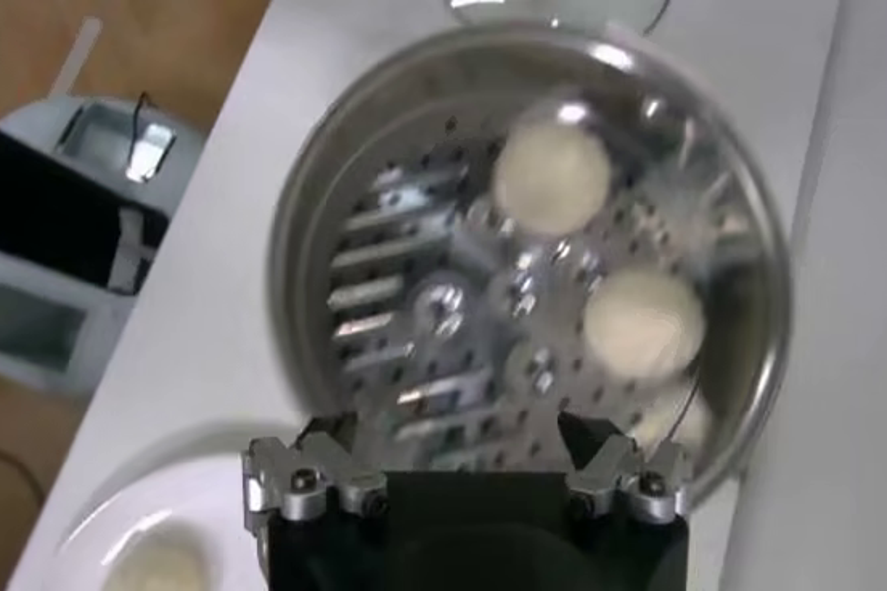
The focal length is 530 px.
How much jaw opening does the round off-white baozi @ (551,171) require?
That'd be about 7.5 cm.
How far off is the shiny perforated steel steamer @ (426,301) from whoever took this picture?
It's about 35.4 cm away.
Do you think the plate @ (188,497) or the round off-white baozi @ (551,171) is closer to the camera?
I'd say the round off-white baozi.
